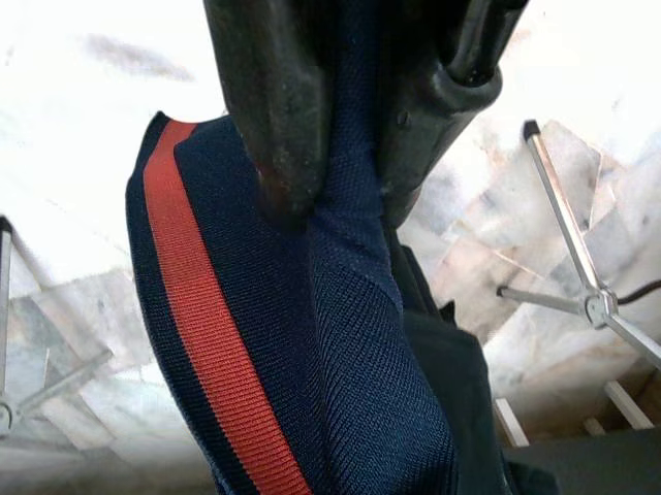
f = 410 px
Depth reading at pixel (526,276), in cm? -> 107.3 centimeters.
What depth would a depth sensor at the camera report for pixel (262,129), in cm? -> 6.2 centimeters.
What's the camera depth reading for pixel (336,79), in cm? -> 6.1 centimeters.
